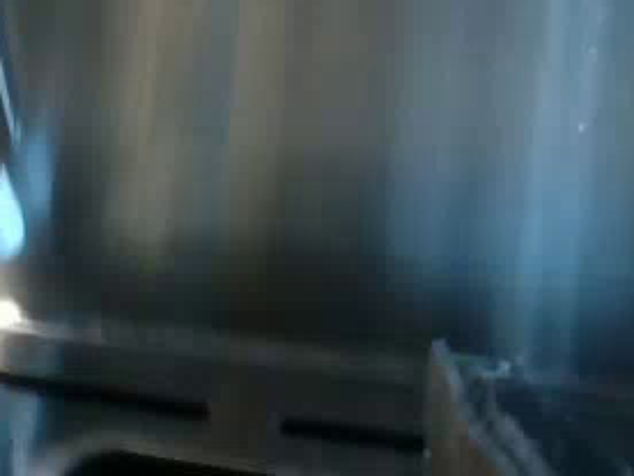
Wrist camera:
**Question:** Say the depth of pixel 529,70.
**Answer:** Approx. 239 mm.

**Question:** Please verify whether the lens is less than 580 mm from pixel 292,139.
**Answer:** Yes.

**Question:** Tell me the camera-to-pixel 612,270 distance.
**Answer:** Approx. 258 mm.

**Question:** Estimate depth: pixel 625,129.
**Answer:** Approx. 244 mm.

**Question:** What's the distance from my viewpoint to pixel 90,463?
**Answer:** Approx. 244 mm.

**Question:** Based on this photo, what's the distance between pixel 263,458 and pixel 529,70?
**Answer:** Approx. 81 mm.

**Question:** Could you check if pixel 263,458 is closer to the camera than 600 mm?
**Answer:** Yes.

